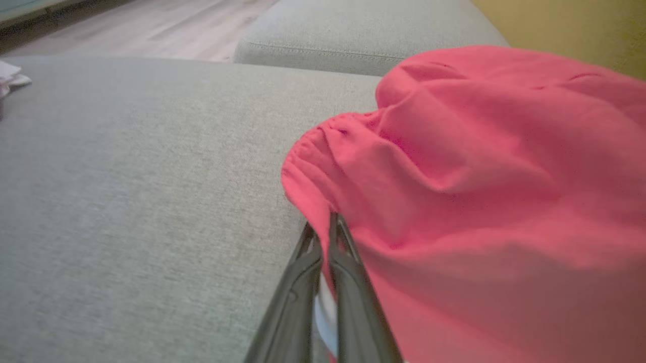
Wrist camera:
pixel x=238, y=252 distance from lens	11.9 cm
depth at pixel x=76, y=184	14.6 cm
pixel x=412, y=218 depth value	10.2 cm
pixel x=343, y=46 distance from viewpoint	43.4 cm
